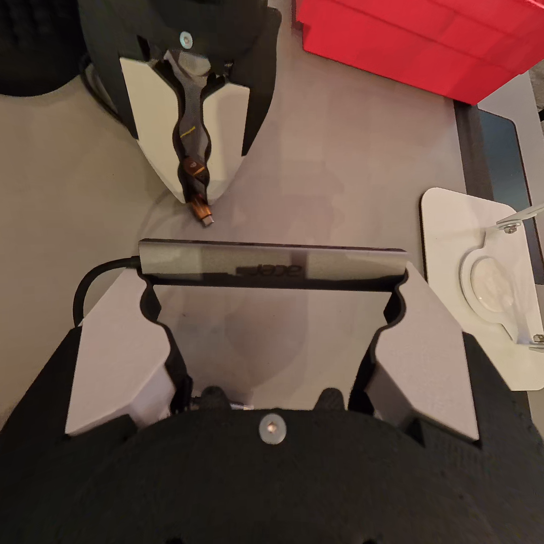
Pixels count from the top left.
For the red box at (412, 44) versus the hub at (265, 260), closer to the camera is the hub.
Of the surface at (98, 219) and the surface at (328, 83), the more distant from the viewpoint is the surface at (328, 83).
The photo places the surface at (286, 157) at a depth of 9in.
Along the camera's viewing axis, the surface at (144, 227) is 7in out.
The surface at (165, 305) is at a depth of 7in.
